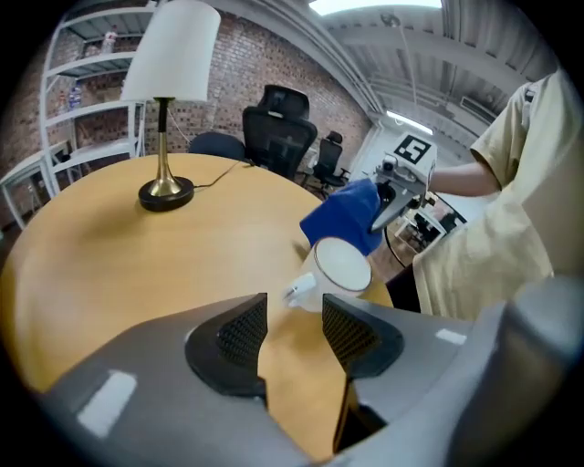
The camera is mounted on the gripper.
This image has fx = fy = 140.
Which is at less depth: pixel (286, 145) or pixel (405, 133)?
Pixel (405, 133).
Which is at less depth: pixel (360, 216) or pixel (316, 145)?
Pixel (360, 216).
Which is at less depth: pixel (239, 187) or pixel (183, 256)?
Pixel (183, 256).
